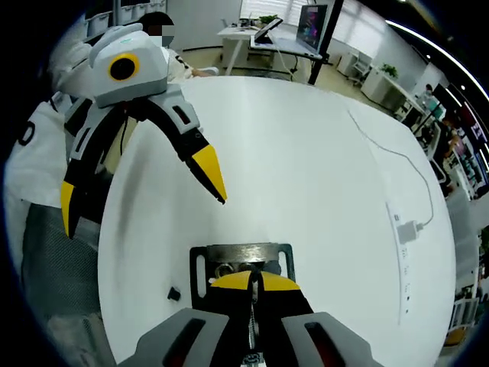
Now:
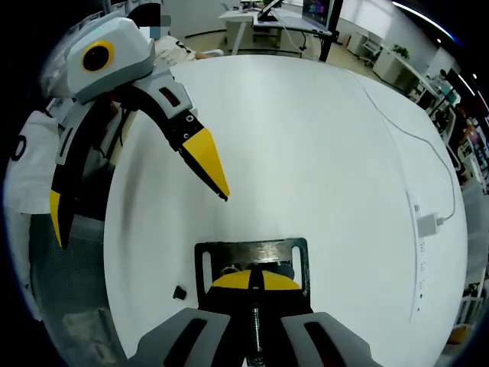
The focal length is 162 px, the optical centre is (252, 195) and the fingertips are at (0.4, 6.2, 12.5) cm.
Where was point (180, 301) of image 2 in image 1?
[174, 302]
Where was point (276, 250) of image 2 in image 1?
[265, 251]
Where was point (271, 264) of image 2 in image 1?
[261, 264]
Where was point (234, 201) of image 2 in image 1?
[228, 208]
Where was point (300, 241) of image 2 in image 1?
[286, 246]
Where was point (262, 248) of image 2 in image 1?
[252, 249]
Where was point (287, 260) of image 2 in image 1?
[274, 259]
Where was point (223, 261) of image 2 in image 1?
[217, 261]
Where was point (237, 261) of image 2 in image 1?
[230, 260]
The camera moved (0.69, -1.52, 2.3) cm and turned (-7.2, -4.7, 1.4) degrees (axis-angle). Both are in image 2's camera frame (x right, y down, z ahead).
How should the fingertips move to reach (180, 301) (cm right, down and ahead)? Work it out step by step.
Match in image 1: (174, 302)
Lens distortion: large, but it mostly cancels out here
Without the rotation = (174, 302) rotated by (7.2, 4.7, -1.4) degrees = (197, 273)
Parallax in y = 273 - 301 = -28 px
Pixels from centre = 273 - 195 = 78 px
Depth = (focal length * move down - pixels from centre * move ahead) / parallax = (162 * (-1.52) - 78 * 2.3) / (-28) = (-246.24 - 179.4) / (-28) = -425.64 / (-28) = 15.2 cm
Right of the camera ~ -8.8 cm
Down from the camera ~ 12.9 cm
From the fingertips = (right, down, depth) - fingertips = (-8.8, 12.9, 15.2) - (0.4, 6.2, 12.5) = (-9.2, 6.7, 2.7) cm
Is that point where the fingertips would close? no
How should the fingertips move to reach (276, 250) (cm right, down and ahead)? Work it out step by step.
Match in image 1: (265, 251)
Lens distortion: small
Without the rotation = (265, 251) rotated by (7.2, 4.7, -1.4) degrees = (279, 229)
Parallax in y = 229 - 250 = -21 px
Pixels from centre = 229 - 195 = 34 px
Depth = (focal length * move down - pixels from centre * move ahead) / parallax = (162 * (-1.52) - 34 * 2.3) / (-21) = (-246.24 - 78.2) / (-21) = -324.44 / (-21) = 15.4 cm
Right of the camera ~ 2.4 cm
Down from the camera ~ 5.5 cm
From the fingertips = (right, down, depth) - fingertips = (2.4, 5.5, 15.4) - (0.4, 6.2, 12.5) = (2.0, -0.7, 2.9) cm
Is that point where the fingertips would close? no
